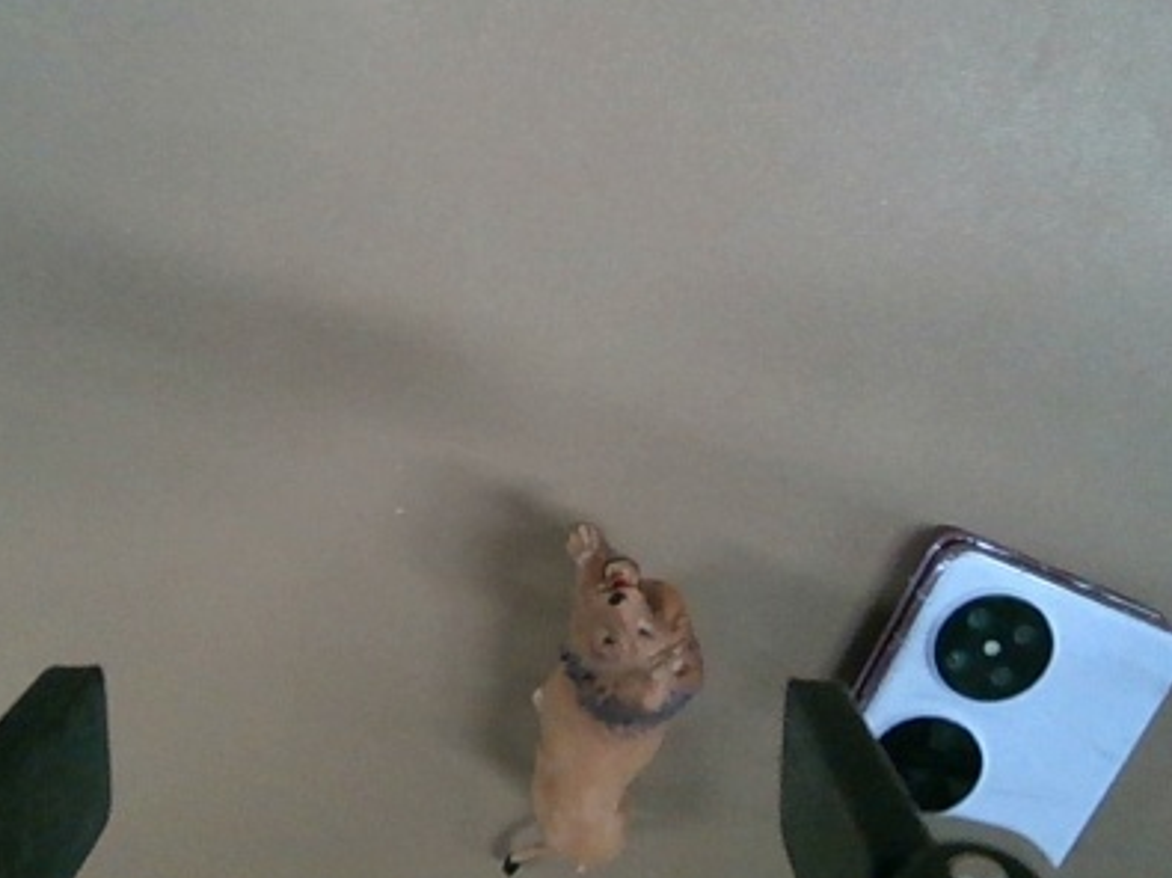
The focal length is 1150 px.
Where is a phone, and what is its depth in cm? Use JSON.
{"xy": [1016, 683], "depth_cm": 30.8}
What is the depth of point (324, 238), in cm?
30.7
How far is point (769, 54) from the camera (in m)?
0.292
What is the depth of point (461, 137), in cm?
29.9
